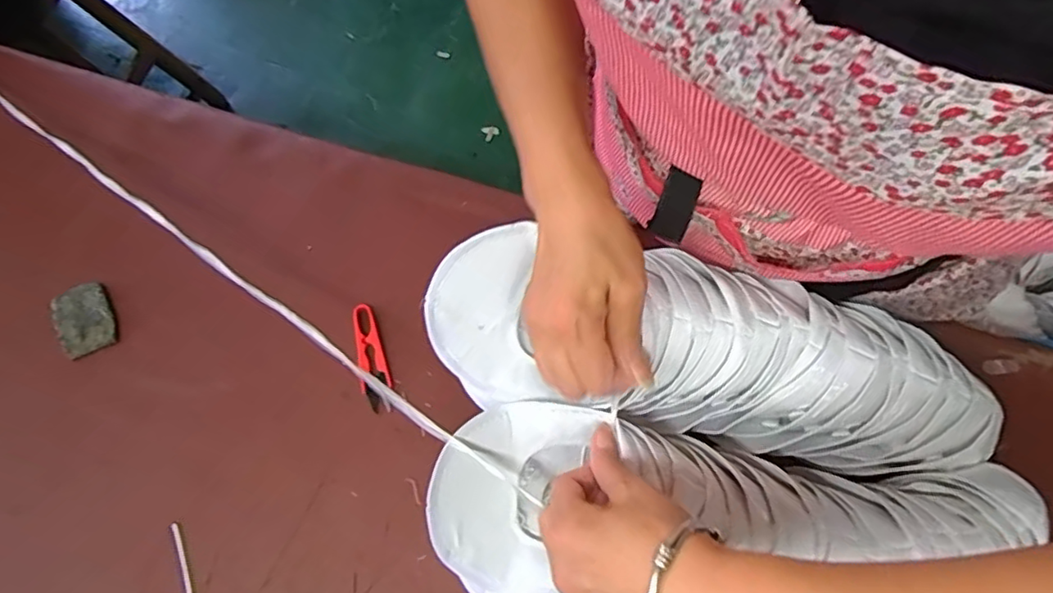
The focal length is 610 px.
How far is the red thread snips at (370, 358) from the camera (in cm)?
57.1
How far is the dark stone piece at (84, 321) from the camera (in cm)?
57.2
